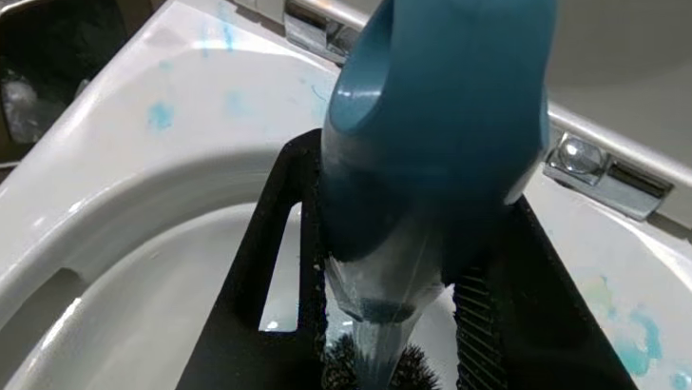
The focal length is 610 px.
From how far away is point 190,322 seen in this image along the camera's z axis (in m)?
0.427

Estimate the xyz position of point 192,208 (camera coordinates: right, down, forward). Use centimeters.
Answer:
(-9.7, 0.9, 38.2)

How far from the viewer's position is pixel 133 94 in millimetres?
362

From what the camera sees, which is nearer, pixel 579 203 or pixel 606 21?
pixel 606 21

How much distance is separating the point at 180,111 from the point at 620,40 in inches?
9.28

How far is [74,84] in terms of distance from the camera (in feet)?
2.238

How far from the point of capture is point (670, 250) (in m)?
0.315

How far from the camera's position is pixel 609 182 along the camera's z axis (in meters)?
0.317

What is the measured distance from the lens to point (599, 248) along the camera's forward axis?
0.316 m

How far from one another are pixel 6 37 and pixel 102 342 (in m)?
0.355

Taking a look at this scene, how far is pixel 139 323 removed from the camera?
1.337 ft

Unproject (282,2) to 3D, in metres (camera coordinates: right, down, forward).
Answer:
(-0.037, -0.114, 0.358)

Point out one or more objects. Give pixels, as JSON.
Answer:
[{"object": "toilet brush", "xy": [439, 99]}]

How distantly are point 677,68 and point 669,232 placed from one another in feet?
0.338

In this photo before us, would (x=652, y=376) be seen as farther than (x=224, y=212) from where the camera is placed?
No

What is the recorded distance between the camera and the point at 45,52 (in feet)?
2.045

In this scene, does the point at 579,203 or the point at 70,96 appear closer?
the point at 579,203

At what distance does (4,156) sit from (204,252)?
217 mm
